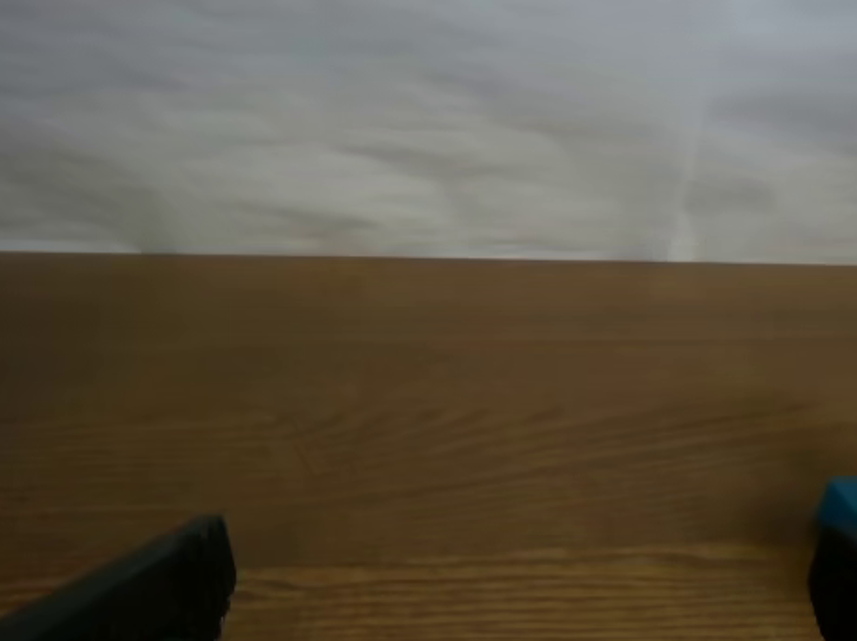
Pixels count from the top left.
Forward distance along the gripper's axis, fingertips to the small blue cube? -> 185 mm
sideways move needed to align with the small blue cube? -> 170 mm to the right
